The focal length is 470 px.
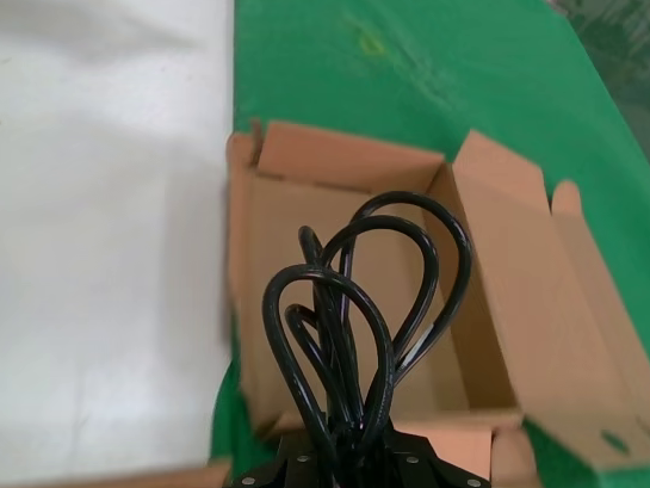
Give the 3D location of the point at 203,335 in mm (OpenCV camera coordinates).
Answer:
(-89, 67, 339)

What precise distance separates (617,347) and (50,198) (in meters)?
0.533

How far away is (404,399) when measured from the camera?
36.0 centimetres

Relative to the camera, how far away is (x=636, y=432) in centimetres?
38.7

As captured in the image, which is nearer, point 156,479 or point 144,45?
point 156,479

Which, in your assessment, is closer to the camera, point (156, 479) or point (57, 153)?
point (156, 479)

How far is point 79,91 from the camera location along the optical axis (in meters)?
0.424

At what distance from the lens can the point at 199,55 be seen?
500 mm

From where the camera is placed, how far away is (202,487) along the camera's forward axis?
25.0cm

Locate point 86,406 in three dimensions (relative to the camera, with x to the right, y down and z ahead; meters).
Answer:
(-0.153, 0.104, 0.292)

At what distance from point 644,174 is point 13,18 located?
77.7 cm

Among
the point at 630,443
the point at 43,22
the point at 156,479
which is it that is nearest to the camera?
the point at 156,479

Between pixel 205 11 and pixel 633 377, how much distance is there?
59.9 centimetres

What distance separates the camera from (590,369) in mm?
421

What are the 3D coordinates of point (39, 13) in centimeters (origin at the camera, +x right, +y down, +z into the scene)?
(-28.1, -22.7, 46.0)

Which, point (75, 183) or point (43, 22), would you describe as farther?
point (43, 22)

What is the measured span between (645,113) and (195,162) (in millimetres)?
2975

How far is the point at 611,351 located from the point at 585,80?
488 millimetres

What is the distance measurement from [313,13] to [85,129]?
337 mm

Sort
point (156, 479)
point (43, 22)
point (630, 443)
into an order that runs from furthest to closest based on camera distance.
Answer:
1. point (43, 22)
2. point (630, 443)
3. point (156, 479)

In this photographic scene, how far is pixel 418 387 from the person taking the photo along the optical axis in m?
0.369

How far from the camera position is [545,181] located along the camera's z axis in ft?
1.880

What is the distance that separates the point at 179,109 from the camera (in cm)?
45.1
